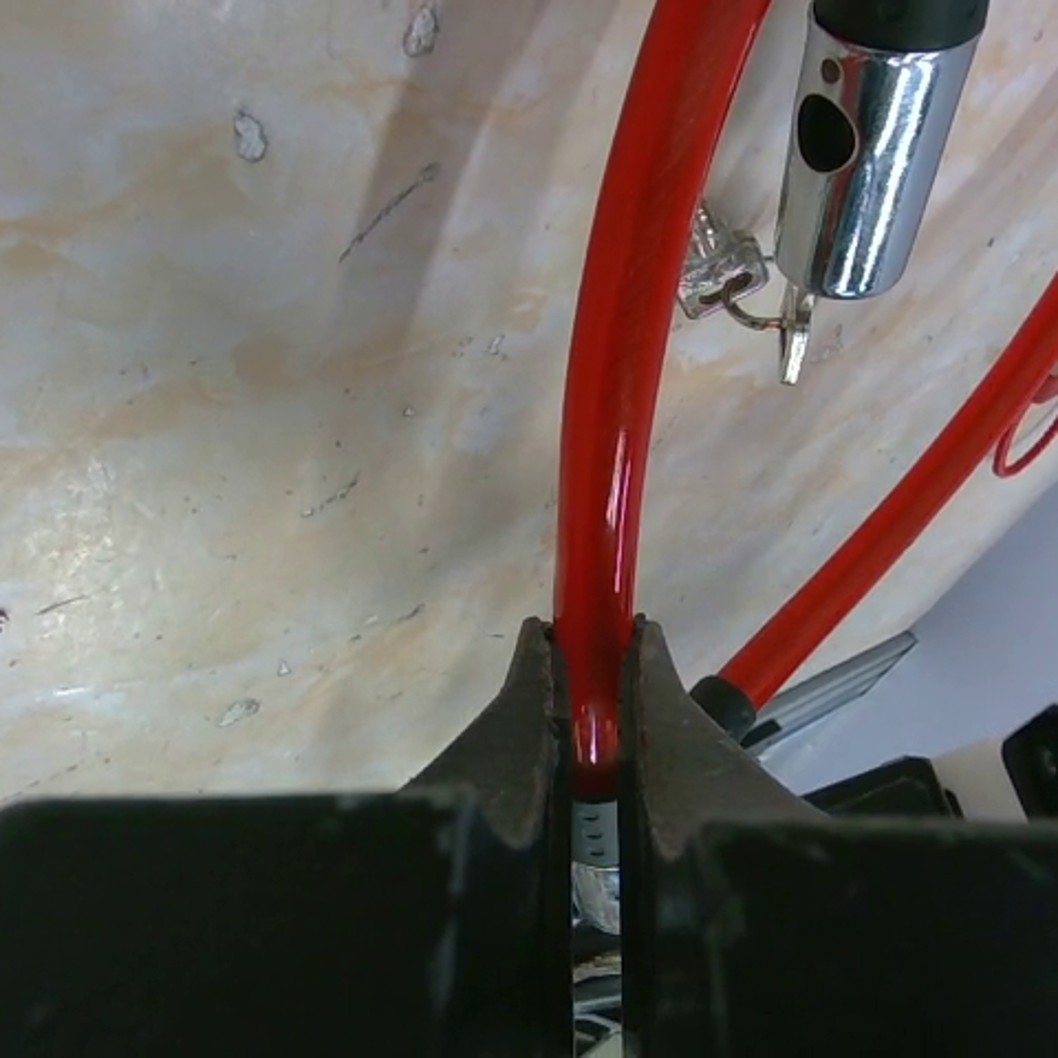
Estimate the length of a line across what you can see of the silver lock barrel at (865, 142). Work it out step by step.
Real size ≈ 2.2 cm
Endpoints: (794, 131), (940, 155)
Size in the image = sqrt((940 - 794)^2 + (155 - 131)^2) = 148 px
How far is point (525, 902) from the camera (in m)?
0.05
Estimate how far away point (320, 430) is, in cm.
14.1
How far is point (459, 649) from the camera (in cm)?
23.1
